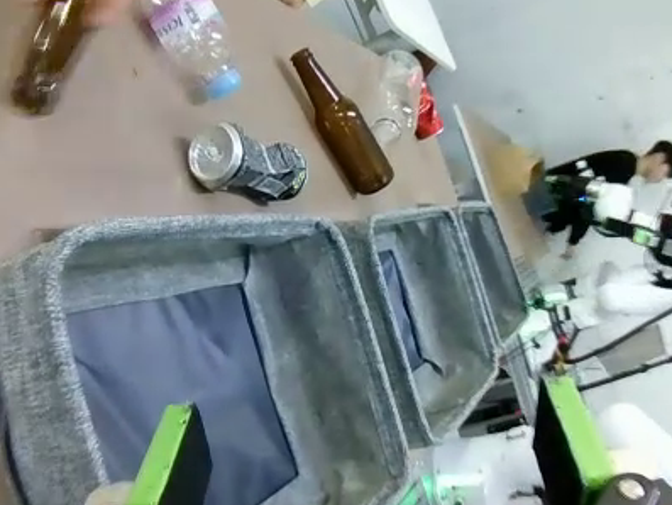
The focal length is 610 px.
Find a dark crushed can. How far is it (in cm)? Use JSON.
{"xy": [225, 160], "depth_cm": 46.6}
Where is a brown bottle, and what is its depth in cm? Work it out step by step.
Location: (339, 121)
Opposite edges: (298, 51), (378, 189)
Size in the image = √((378 − 298)² + (189 − 51)²) = 160 px
Real size ≈ 19.1 cm
Distance = focal length × real size / size in the image = 610 × 19.1 / 160 = 72.8 cm
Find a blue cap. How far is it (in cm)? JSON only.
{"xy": [222, 83], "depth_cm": 50.5}
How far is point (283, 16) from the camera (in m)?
0.743
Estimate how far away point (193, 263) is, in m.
0.433
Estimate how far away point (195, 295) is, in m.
0.430
